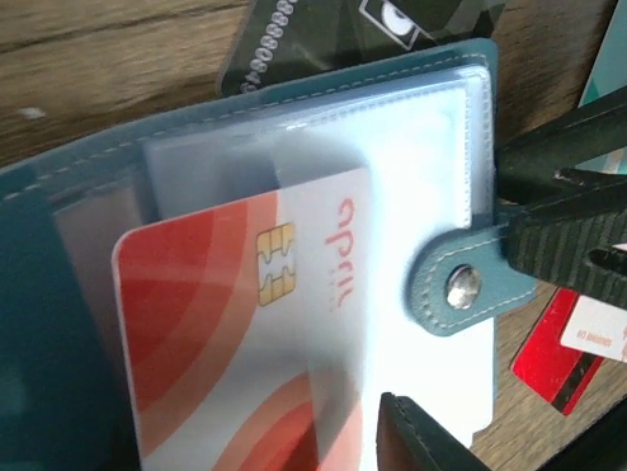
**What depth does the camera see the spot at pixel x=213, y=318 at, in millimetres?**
approx. 71 millimetres

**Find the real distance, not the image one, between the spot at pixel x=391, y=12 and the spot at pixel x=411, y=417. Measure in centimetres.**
approx. 7.6 centimetres

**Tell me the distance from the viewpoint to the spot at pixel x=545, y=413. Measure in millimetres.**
approx. 182 millimetres

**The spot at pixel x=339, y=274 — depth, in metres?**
approx. 0.088 metres

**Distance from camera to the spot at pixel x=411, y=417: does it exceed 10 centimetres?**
no

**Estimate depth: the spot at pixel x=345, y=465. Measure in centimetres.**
approx. 10.0 centimetres

